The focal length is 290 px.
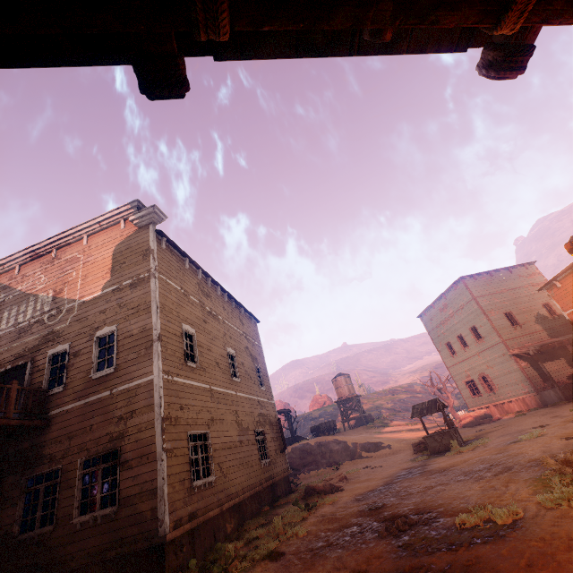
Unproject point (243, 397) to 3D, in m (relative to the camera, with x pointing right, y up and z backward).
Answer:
(-2.18, -5.72, -14.71)

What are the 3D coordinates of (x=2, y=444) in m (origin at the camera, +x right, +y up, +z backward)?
(-9.36, -5.20, -9.43)

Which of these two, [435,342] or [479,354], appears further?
[435,342]

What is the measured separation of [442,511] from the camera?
634 centimetres

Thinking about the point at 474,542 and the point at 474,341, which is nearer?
the point at 474,542

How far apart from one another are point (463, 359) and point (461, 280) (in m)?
7.70

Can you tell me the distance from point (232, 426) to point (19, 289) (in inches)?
439

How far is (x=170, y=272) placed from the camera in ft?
39.7

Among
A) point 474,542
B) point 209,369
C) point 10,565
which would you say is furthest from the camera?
point 209,369

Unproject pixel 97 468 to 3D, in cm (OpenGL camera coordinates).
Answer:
(-544, -523, -823)

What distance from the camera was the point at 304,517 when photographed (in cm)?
951

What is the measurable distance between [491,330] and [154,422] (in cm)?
2574

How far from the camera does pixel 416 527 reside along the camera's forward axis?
588cm

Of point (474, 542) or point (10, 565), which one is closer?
point (474, 542)

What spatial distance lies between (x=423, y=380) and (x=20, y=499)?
71.3 m

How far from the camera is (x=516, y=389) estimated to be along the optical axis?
73.5ft

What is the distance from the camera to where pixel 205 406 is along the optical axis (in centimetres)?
1091

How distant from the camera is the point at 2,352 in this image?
1126 cm

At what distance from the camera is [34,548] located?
774 cm

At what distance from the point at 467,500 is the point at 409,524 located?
1.62 meters

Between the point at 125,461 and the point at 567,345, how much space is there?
28201 millimetres

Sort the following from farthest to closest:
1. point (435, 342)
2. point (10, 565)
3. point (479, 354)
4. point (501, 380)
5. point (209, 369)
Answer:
1. point (435, 342)
2. point (479, 354)
3. point (501, 380)
4. point (209, 369)
5. point (10, 565)

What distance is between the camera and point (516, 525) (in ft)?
15.5
